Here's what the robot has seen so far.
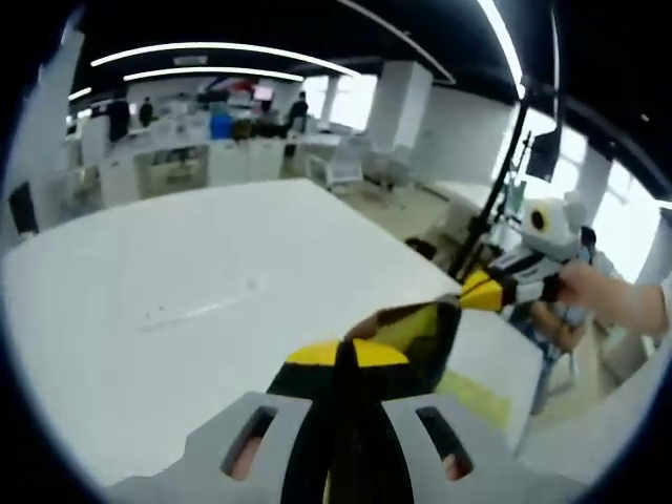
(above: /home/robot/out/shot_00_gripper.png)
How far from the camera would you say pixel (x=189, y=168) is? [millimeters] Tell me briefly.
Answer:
Looks like 2891 millimetres.
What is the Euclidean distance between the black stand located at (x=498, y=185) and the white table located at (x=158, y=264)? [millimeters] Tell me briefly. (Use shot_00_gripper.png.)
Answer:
Somewhere around 985 millimetres.
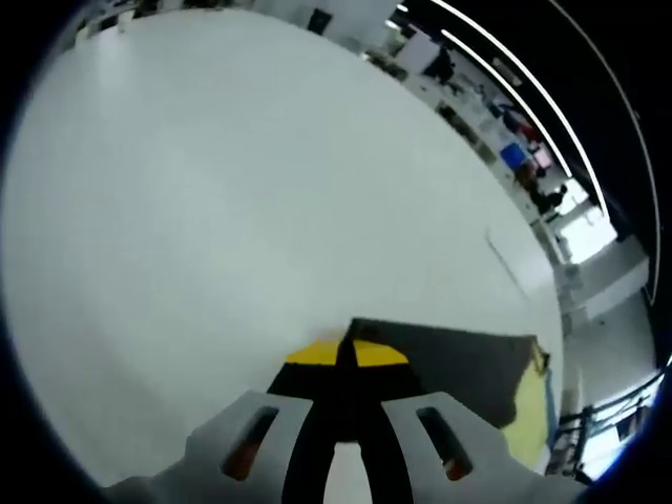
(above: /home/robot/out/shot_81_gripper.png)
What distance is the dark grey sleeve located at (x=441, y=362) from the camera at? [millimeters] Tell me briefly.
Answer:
Maybe 164 millimetres.
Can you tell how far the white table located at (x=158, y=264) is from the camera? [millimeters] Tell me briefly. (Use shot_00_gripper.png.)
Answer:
Somewhere near 378 millimetres.
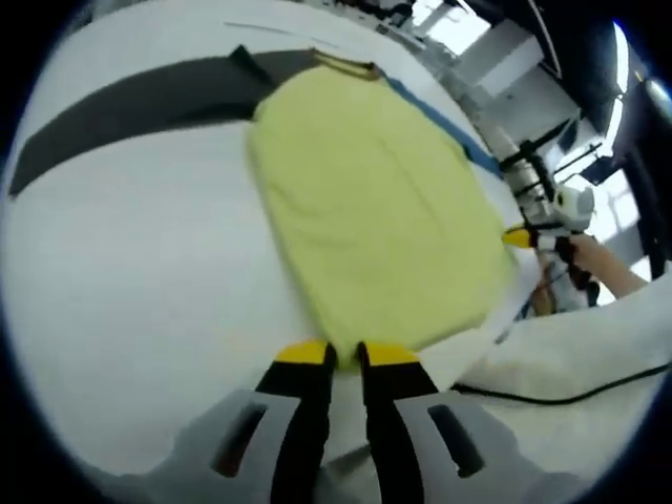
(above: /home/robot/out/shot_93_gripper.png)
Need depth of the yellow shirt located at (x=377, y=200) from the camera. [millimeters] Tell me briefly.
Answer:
Roughly 182 millimetres.
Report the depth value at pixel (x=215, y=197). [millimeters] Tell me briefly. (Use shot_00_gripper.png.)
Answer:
I'd say 702 millimetres.
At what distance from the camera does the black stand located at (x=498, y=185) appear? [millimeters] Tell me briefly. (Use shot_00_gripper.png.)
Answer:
Looks like 586 millimetres.
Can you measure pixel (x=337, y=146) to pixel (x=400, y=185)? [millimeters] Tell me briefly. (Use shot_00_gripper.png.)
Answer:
1582 millimetres or so.
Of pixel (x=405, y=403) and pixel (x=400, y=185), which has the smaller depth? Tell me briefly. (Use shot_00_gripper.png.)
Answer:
The closer one is pixel (x=405, y=403).
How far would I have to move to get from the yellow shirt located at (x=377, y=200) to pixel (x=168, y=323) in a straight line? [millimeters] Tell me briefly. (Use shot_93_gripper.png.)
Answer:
Roughly 172 millimetres in a straight line.
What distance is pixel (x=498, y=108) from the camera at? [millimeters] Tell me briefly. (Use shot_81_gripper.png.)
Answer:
I'd say 3882 millimetres.
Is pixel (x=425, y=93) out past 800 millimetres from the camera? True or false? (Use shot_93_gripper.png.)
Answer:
false
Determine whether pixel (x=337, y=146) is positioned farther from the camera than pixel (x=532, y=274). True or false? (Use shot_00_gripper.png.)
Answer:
true
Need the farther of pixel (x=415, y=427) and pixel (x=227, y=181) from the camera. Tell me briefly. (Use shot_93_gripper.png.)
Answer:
The more distant is pixel (x=227, y=181).
